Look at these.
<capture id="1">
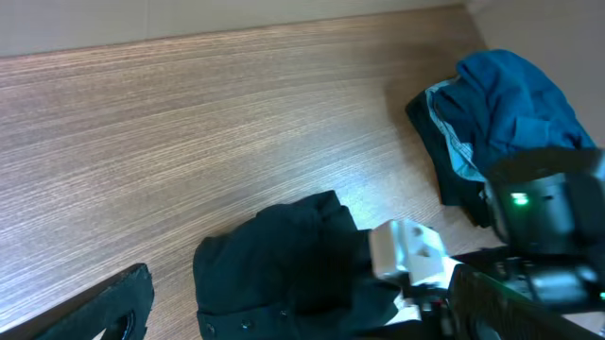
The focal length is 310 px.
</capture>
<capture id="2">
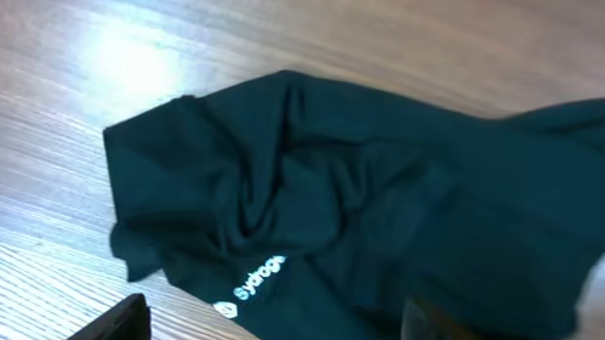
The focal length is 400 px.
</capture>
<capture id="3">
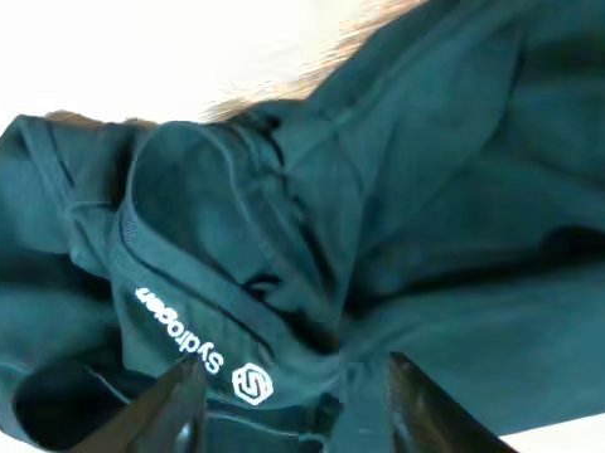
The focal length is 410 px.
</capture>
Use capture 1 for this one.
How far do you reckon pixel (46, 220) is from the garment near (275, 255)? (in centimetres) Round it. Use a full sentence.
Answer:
As the crow flies, pixel (46, 220) to the garment near (275, 255) is 23 cm.
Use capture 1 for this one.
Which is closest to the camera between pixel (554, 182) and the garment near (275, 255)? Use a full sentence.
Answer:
Of pixel (554, 182) and the garment near (275, 255), the one in front from the camera's view is pixel (554, 182).
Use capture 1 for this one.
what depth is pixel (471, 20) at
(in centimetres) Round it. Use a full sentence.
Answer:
The z-distance from the camera to pixel (471, 20) is 76 cm.
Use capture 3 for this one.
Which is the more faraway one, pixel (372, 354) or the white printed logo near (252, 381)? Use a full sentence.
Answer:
Between pixel (372, 354) and the white printed logo near (252, 381), the one lying at greater depth is pixel (372, 354).
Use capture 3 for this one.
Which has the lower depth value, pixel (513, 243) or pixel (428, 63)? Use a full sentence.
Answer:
Of pixel (513, 243) and pixel (428, 63), the one in front from the camera's view is pixel (428, 63).
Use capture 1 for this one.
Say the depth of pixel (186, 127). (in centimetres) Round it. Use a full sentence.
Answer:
From where the picture was taken, pixel (186, 127) is about 38 cm away.
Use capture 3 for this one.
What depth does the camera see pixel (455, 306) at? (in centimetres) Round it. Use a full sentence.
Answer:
The depth at pixel (455, 306) is 21 cm.
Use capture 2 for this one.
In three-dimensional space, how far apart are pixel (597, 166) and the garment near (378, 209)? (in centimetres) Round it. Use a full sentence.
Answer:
Measured point to point, pixel (597, 166) and the garment near (378, 209) are 20 cm apart.
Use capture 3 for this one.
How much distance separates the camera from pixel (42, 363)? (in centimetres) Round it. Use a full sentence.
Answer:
The picture puts pixel (42, 363) at a depth of 18 cm.
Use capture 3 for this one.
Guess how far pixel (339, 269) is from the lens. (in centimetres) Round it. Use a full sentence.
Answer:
The depth of pixel (339, 269) is 18 cm.
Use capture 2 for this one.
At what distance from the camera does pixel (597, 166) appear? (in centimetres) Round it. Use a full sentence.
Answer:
The picture puts pixel (597, 166) at a depth of 36 cm.
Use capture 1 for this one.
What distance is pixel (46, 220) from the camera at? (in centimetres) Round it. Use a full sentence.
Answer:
Pixel (46, 220) appears at a camera distance of 29 cm.
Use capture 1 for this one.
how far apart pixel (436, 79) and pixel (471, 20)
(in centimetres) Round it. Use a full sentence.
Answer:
Taking depth into account, pixel (436, 79) and pixel (471, 20) are 27 cm apart.
